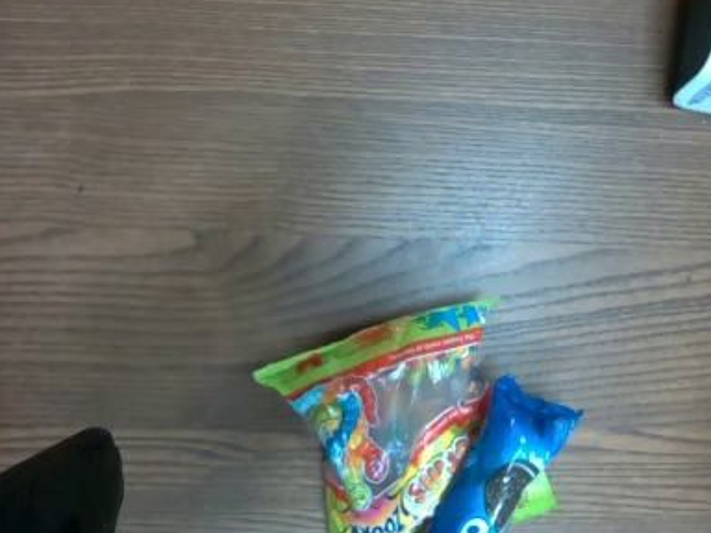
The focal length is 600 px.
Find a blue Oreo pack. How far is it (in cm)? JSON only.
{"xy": [530, 424], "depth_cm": 34.2}
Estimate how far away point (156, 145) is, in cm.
37.4
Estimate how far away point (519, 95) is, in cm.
40.0
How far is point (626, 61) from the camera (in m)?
0.408
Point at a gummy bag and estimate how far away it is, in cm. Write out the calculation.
Position in the image: (386, 389)
Opposite edges: (370, 327), (436, 504)
Size in pixels = √((436 - 370)² + (504 - 327)²) = 189 px
True size ≈ 11.1 cm
Distance from the camera = focal length × true size / size in pixels = 600 × 11.1 / 189 = 35.2 cm
